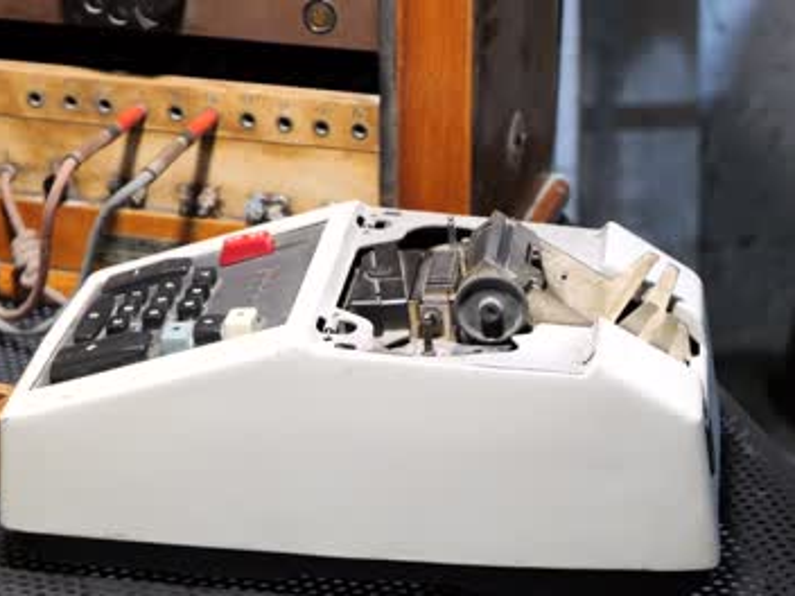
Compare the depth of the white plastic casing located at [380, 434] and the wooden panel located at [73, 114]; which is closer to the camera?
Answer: The white plastic casing
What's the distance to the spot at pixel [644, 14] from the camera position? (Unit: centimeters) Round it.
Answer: Roughly 191 centimeters
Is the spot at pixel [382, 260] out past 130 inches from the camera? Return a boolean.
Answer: False
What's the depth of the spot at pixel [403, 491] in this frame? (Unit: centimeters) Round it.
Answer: Roughly 126 centimeters
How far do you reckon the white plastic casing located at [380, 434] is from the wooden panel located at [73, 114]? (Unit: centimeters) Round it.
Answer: Roughly 42 centimeters
